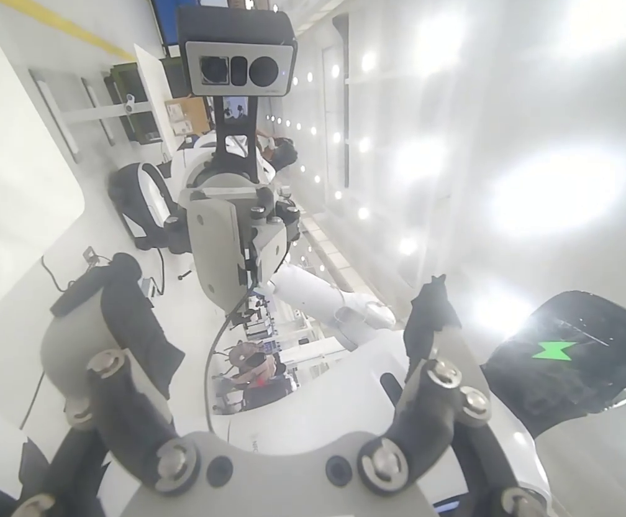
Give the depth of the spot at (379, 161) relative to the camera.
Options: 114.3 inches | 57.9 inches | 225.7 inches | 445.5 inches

225.7 inches

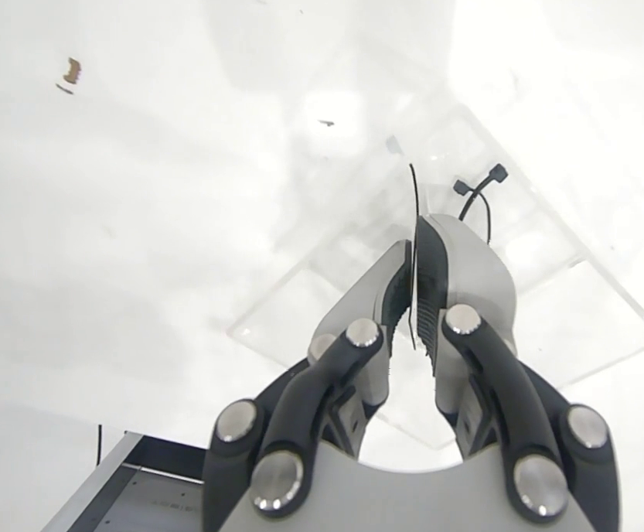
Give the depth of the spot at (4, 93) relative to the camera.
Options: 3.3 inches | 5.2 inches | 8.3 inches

5.2 inches

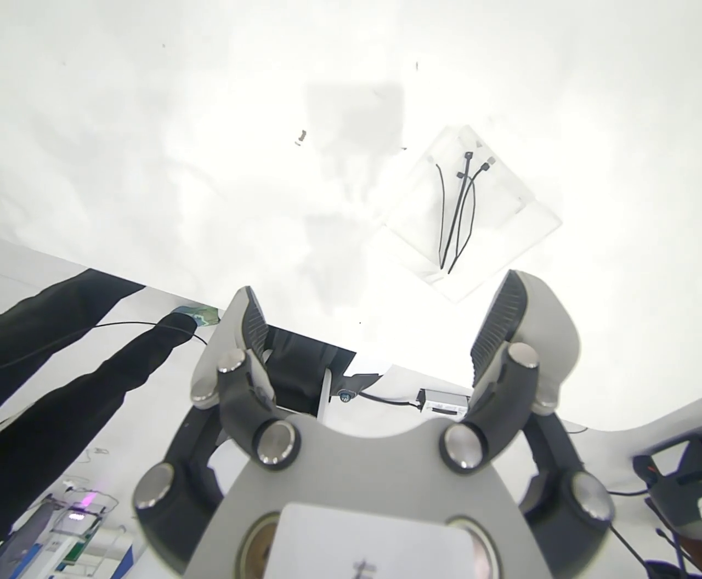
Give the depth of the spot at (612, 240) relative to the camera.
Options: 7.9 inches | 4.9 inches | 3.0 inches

7.9 inches

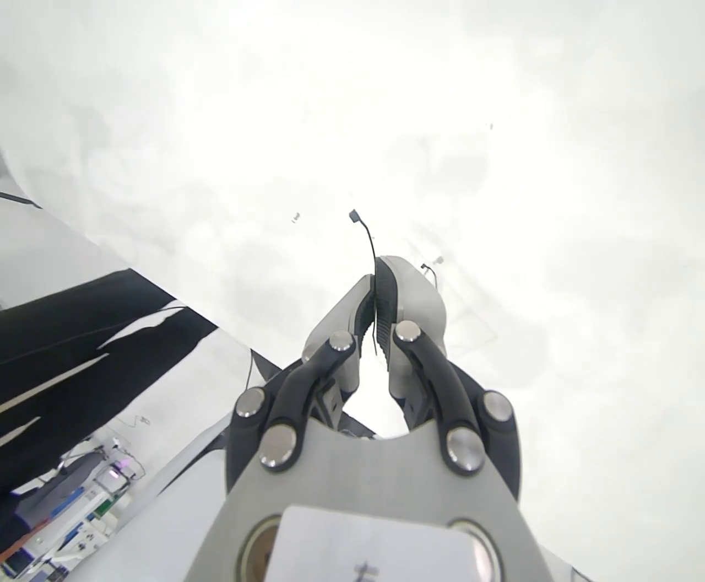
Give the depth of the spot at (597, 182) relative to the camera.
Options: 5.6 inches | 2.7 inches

5.6 inches

